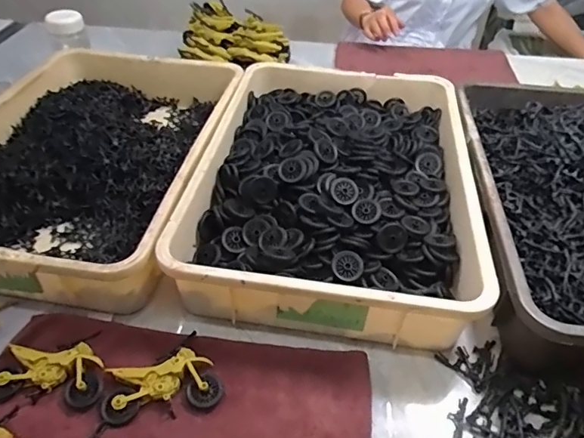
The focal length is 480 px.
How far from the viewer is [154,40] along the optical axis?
4.112ft

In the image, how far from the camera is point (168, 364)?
494 millimetres

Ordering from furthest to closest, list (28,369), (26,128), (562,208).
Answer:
(26,128) > (562,208) > (28,369)

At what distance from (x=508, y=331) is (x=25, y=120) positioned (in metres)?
0.76

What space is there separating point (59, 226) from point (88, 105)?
25.6cm

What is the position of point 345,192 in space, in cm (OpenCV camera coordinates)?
(7.1, -3.4, 63.0)

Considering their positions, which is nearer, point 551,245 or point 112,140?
point 551,245

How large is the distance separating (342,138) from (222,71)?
296 millimetres

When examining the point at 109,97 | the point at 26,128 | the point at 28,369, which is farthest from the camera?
the point at 109,97

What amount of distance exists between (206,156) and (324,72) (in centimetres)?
33.7

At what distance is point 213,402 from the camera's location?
1.565 ft

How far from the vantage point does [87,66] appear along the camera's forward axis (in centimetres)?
86.6

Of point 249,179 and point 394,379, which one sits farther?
point 249,179

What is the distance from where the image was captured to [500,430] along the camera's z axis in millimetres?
471

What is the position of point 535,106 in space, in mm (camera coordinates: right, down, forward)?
(409, -189, 809)

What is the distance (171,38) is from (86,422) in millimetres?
1061

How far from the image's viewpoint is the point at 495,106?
82.9 cm

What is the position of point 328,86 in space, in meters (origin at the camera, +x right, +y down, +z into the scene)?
(0.065, -0.238, 0.857)

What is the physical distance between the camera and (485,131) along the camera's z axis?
794 millimetres

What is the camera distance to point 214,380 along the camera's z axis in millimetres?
490

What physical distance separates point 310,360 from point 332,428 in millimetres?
77

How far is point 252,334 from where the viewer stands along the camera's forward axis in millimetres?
552

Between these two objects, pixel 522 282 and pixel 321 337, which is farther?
pixel 321 337
